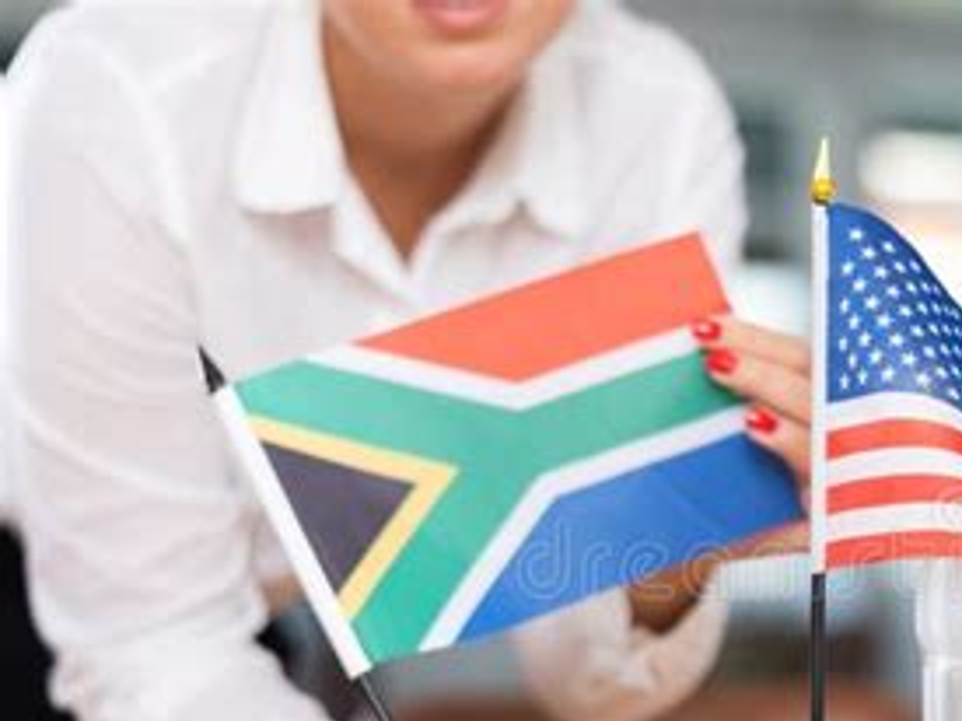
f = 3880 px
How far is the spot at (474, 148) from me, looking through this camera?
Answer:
About 180.8 centimeters.
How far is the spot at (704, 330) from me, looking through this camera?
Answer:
About 146.3 centimeters.
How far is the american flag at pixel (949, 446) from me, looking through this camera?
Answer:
About 132.4 centimeters.
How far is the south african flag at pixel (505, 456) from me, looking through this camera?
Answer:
About 144.2 centimeters.
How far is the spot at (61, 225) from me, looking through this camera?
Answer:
About 166.9 centimeters.
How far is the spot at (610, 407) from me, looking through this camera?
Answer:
About 145.6 centimeters.
